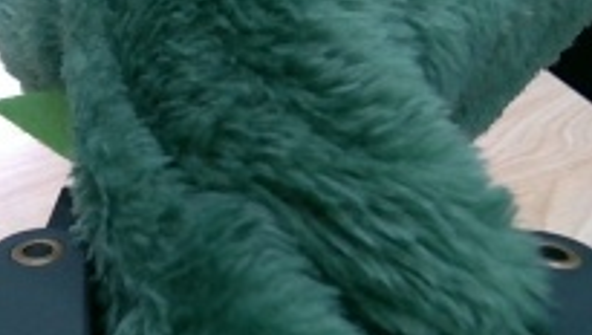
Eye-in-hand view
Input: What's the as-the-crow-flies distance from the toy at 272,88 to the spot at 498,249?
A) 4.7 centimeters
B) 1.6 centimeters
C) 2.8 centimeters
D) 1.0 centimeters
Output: C
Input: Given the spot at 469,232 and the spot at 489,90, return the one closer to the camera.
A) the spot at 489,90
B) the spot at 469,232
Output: B
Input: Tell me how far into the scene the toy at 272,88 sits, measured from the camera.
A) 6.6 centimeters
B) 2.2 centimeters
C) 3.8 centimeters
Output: A
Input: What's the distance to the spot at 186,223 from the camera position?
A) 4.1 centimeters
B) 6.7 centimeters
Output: B
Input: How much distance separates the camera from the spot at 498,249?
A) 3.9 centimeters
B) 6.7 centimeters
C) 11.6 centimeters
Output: B
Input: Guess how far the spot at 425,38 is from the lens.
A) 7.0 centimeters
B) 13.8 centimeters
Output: A
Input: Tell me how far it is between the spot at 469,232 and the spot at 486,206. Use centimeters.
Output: 0.4 centimeters
